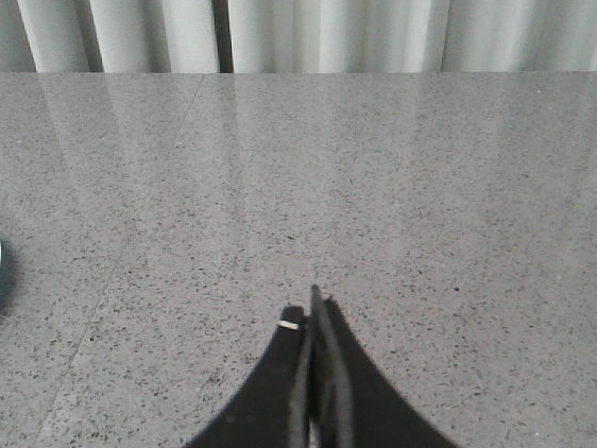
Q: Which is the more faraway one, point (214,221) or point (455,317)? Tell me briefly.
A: Point (214,221) lies farther out.
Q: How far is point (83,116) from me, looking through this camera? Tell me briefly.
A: Looks like 58.3 cm.
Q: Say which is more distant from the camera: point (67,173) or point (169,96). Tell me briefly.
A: The more distant is point (169,96).
